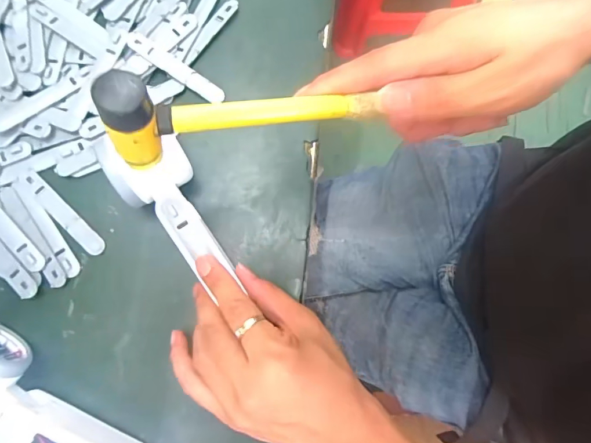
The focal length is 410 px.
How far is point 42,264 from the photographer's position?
324 mm

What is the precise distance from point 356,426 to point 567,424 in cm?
17.5

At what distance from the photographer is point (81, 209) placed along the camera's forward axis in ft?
1.111

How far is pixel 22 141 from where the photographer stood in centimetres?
34.1

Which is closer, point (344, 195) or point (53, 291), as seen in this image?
point (53, 291)

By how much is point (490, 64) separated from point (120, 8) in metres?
0.319

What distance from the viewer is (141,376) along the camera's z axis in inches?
12.57

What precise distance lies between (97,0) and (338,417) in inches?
15.68

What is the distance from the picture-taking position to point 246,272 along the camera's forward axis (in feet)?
0.990

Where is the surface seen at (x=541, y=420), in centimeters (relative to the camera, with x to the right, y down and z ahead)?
(20.4, 16.5, 33.8)

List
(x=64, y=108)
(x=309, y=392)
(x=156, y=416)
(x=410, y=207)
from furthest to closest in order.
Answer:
1. (x=410, y=207)
2. (x=64, y=108)
3. (x=156, y=416)
4. (x=309, y=392)

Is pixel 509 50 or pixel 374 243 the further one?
pixel 374 243

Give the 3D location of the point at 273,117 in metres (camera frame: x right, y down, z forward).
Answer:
(-0.012, -0.057, 0.224)

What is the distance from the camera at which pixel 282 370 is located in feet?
0.798

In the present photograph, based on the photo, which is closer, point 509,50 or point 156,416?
point 509,50

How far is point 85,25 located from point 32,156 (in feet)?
0.414

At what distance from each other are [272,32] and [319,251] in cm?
22.3

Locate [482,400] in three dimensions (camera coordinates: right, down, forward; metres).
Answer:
(0.188, 0.180, 0.411)

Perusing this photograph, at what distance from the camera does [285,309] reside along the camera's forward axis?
0.288m

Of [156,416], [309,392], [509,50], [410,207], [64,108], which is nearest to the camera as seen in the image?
[509,50]

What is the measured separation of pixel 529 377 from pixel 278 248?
0.241 m

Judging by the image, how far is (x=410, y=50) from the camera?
0.715 ft

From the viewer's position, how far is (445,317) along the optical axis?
0.433m
